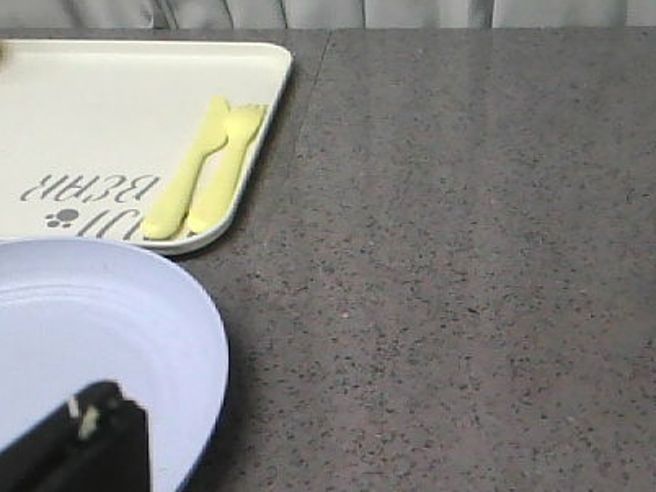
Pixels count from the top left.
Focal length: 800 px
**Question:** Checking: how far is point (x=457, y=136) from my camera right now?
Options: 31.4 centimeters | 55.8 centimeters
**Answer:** 55.8 centimeters

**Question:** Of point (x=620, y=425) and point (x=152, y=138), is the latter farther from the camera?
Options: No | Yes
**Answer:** Yes

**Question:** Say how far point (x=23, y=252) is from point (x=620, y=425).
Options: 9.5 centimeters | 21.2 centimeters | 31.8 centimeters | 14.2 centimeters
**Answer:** 31.8 centimeters

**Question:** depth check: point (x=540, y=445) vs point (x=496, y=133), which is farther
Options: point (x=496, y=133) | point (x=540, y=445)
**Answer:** point (x=496, y=133)

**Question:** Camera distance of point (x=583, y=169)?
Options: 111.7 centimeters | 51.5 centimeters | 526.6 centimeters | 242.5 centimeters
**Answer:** 51.5 centimeters

